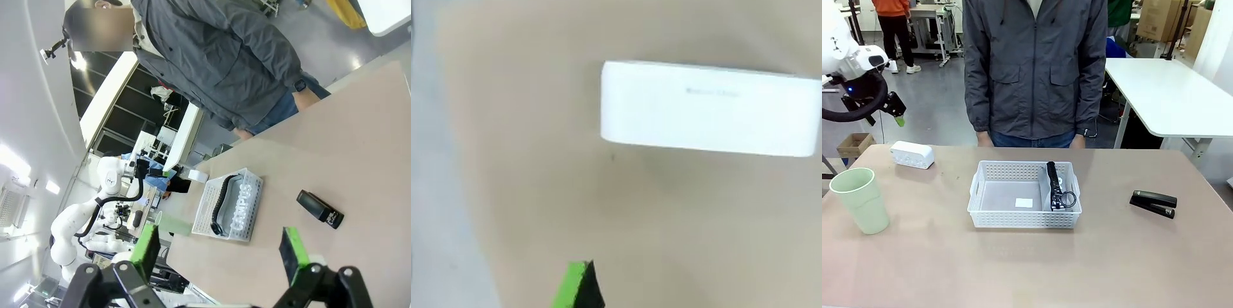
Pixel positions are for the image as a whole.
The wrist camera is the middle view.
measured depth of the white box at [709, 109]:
24 cm
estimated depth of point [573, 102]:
32 cm
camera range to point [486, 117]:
34 cm
